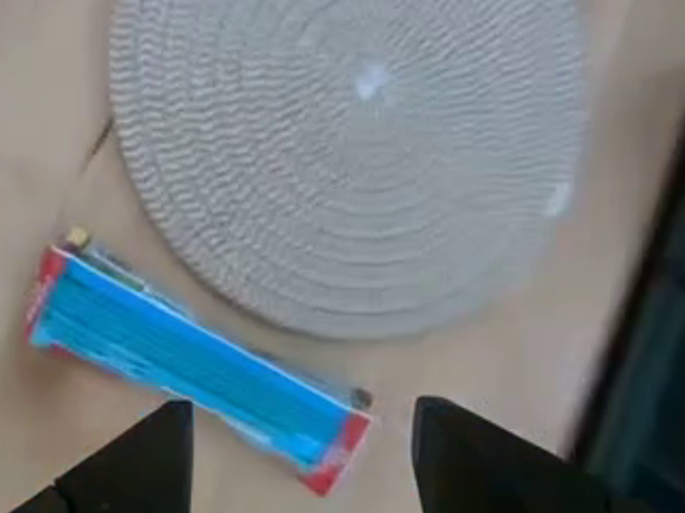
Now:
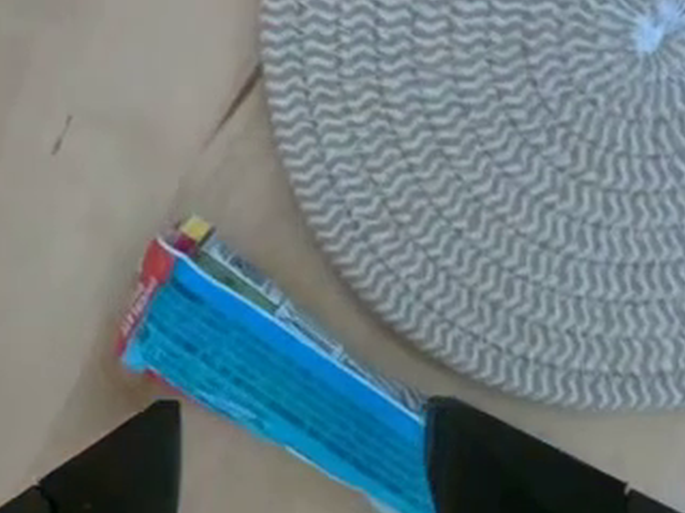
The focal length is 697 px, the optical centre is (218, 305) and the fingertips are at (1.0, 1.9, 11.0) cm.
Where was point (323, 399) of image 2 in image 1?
[189, 351]
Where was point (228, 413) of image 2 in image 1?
[114, 366]
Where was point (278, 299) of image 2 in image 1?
[143, 281]
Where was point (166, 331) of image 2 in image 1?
[64, 313]
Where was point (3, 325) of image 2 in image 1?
out of view
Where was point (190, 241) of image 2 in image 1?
[74, 246]
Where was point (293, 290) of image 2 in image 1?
[150, 274]
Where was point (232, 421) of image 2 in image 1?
[119, 380]
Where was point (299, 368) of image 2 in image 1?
[169, 332]
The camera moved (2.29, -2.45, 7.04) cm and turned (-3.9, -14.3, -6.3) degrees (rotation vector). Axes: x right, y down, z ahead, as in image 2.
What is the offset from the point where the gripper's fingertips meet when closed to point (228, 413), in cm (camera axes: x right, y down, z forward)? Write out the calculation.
Match in image 1: (114, 366)
Lens distortion: small
With the camera's turn undone = (114, 366) rotated by (3.9, 14.3, 6.3) degrees = (285, 316)
Shift in y = 316 − 413 = -97 px
Pixels from centre = 316 − 305 = 11 px
Depth = (focal length × move down − pixels from centre × move ahead) ÷ shift = (697 × (-2.45) − 11 × 7.04) ÷ (-97) = (-1707.65 − 77.44) ÷ (-97) = -1785.09 ÷ (-97) = 18.4 cm
Right of the camera = (x − centre x) × depth ÷ focal length = (228 − 218) × 18.4 ÷ 697 = 0.3 cm
Down from the camera = (y − centre y) × depth ÷ focal length = (413 − 305) × 18.4 ÷ 697 = 2.9 cm
From the fingertips = (right, down, depth) − fingertips = (0.3, 2.9, 18.4) − (1.0, 1.9, 11.0) = (-0.7, 1.0, 7.4) cm
Is that point where the fingertips would close? no
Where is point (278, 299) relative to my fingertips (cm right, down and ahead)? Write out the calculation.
Match in image 1: (143, 281)
Lens distortion: small
With the camera's turn undone = (143, 281) rotated by (3.9, 14.3, 6.3) degrees = (323, 234)
Shift in y = 234 − 299 = -65 px
Pixels from centre = 234 − 305 = -71 px
Depth = (focal length × move down − pixels from centre × move ahead) ÷ shift = (697 × (-2.45) − (-71) × 7.04) ÷ (-65) = (-1707.65 − (-499.84)) ÷ (-65) = -1207.81 ÷ (-65) = 18.6 cm
Right of the camera = (x − centre x) × depth ÷ focal length = (278 − 218) × 18.6 ÷ 697 = 1.6 cm
Down from the camera = (y − centre y) × depth ÷ focal length = (299 − 305) × 18.6 ÷ 697 = -0.2 cm
From the fingertips = (right, down, depth) − fingertips = (1.6, -0.2, 18.6) − (1.0, 1.9, 11.0) = (0.6, -2.1, 7.6) cm
Is that point where the fingertips would close? no
